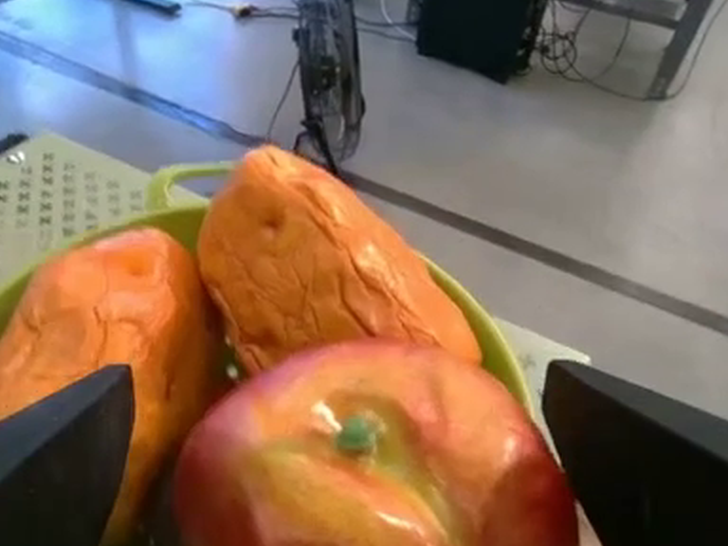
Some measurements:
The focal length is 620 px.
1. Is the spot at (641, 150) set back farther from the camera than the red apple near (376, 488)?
Yes
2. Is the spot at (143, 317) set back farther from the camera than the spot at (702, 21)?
No
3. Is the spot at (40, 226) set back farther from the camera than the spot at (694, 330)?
No
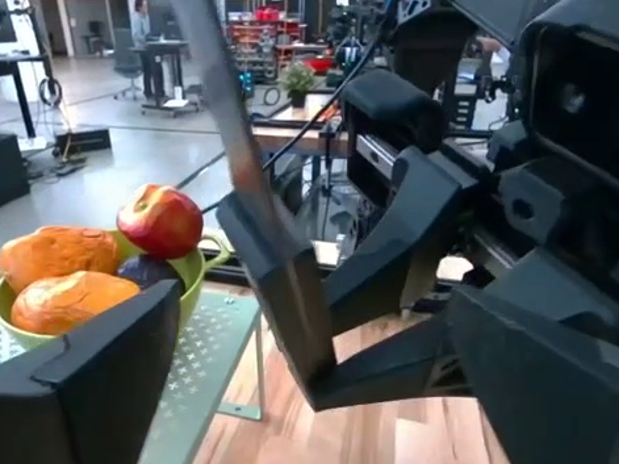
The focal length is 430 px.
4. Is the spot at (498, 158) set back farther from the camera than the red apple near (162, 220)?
No
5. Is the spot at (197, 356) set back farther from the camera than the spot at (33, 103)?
No
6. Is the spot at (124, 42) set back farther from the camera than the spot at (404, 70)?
Yes
